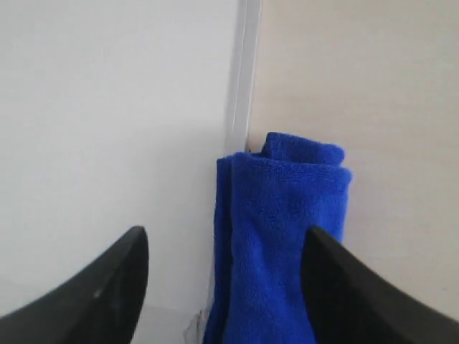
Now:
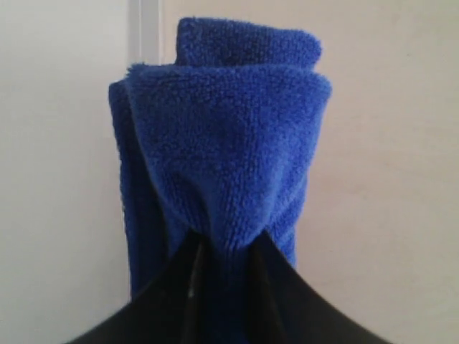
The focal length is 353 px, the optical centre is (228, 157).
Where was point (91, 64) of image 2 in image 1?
[210, 54]
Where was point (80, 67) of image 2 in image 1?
[203, 56]
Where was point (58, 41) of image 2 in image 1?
[190, 39]
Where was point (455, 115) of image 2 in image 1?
out of view
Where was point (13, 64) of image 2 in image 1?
[158, 52]
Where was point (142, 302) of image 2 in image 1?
on the gripper
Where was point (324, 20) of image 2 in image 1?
[381, 32]
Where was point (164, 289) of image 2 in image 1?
on the gripper
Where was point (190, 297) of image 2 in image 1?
on the gripper
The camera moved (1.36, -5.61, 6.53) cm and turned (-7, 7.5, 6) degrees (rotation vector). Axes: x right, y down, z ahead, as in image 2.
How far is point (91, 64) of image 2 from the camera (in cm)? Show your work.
Match in image 1: (210, 54)
Lens distortion: small
Without the rotation = (210, 54) rotated by (7, -7.5, -6) degrees = (147, 8)
Shift in x = 147 - 91 = 56 px
Pixels from centre = 147 - 228 = -81 px
Depth = (focal length × move right - pixels from centre × move ahead) / shift = (353 × 1.36 - (-81) × 6.53) / 56 = (480.08 - (-528.93)) / 56 = 1009.01 / 56 = 18.0 cm
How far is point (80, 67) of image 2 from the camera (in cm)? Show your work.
Match in image 1: (203, 56)
Lens distortion: small
Without the rotation = (203, 56) rotated by (7, -7.5, -6) degrees = (140, 11)
Shift in x = 140 - 80 = 60 px
Pixels from centre = 140 - 228 = -88 px
Depth = (focal length × move right - pixels from centre × move ahead) / shift = (353 × 1.36 - (-88) × 6.53) / 60 = (480.08 - (-574.64)) / 60 = 1054.72 / 60 = 17.6 cm
